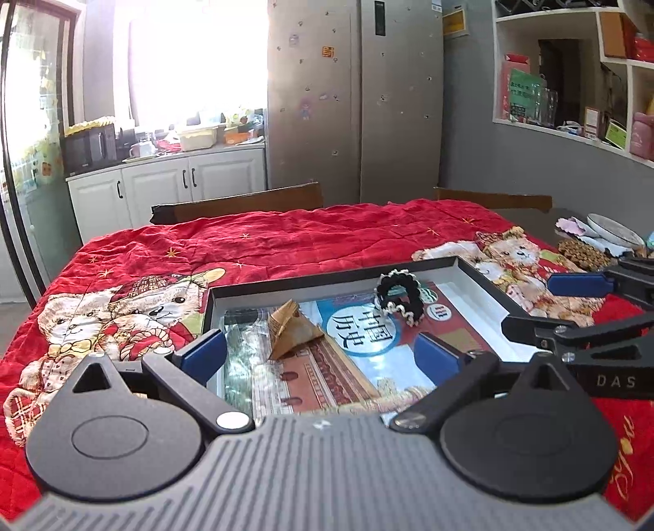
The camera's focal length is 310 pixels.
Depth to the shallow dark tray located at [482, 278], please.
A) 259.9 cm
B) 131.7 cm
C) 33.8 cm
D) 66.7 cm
C)
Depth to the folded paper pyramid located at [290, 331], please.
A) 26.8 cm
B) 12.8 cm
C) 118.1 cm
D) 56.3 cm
A)
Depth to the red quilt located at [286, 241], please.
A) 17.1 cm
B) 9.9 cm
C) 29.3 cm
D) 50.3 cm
D)
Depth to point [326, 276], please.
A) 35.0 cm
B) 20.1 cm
A)
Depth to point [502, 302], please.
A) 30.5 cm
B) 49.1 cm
A)
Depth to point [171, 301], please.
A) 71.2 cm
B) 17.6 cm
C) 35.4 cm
C)
